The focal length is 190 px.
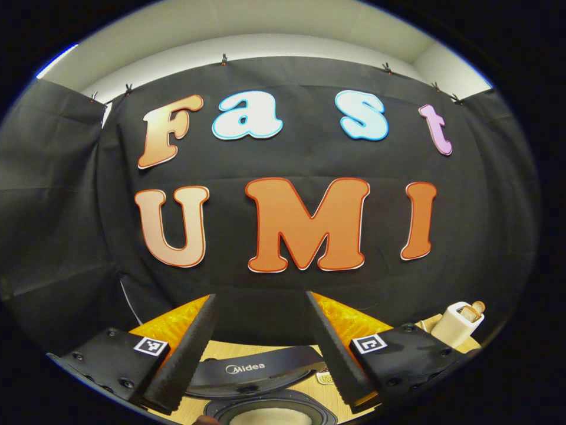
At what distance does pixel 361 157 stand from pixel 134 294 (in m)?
1.18

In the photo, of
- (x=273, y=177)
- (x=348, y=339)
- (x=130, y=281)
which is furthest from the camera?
(x=130, y=281)

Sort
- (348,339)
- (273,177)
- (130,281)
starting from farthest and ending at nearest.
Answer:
(130,281)
(273,177)
(348,339)

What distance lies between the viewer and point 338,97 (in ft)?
1.77

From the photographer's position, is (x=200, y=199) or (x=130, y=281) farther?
(x=130, y=281)

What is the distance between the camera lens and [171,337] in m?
0.07

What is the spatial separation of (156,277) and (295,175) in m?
0.73

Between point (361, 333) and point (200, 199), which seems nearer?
point (361, 333)

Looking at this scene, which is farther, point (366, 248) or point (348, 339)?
point (366, 248)

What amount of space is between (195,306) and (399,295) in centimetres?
75.2

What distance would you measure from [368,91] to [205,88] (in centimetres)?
64.6

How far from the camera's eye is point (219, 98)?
56.0 cm

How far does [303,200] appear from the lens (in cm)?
53.9

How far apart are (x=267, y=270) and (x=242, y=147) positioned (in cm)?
44.2

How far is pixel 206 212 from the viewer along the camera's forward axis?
555 millimetres

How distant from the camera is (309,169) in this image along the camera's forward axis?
54.3 cm

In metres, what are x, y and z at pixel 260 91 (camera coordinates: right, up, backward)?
(-0.064, 0.503, -0.557)

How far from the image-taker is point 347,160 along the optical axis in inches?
21.31

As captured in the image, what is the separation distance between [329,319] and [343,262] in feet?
1.60

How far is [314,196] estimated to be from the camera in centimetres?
53.9

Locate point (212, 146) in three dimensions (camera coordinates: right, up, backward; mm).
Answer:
(-226, 252, -556)

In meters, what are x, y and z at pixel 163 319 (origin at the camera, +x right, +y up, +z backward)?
(-0.074, -0.079, -0.084)

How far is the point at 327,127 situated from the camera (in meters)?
0.55
